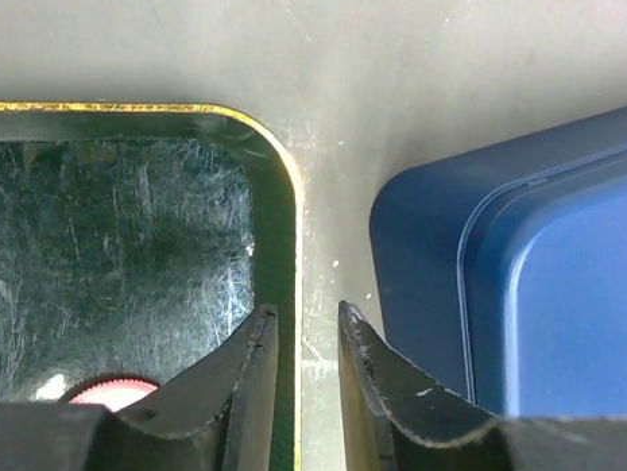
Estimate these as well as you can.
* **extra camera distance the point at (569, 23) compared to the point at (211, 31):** 6.0 centimetres
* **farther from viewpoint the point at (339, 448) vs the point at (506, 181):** The point at (339, 448)
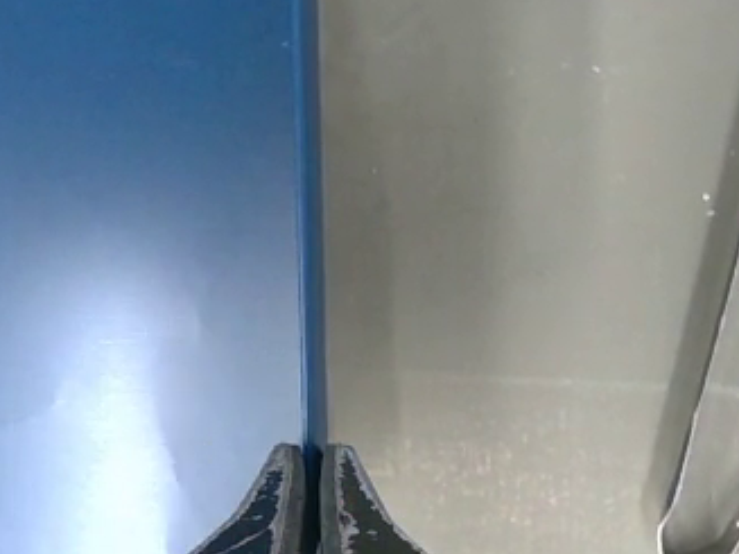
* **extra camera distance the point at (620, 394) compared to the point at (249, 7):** 11.8 centimetres
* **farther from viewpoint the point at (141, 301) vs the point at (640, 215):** The point at (640, 215)
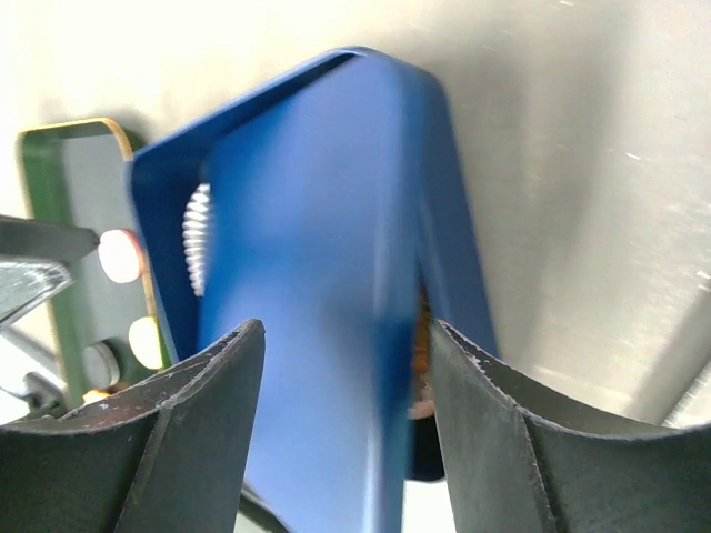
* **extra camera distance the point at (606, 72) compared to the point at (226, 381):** 6.7 centimetres
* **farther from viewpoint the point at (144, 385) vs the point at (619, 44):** The point at (619, 44)
